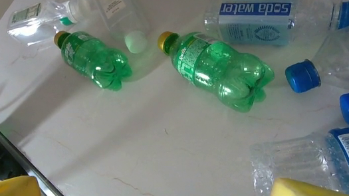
lateral correction for the larger green bottle near column 219, row 67 = right
the smaller green bottle near column 96, row 60 sideways correction (m; positive means right) = -0.08
TCP to the smaller green bottle near column 96, row 60 along tool axis (m) = 0.28
the larger green bottle near column 219, row 67 axial distance ahead of gripper (m) = 0.20
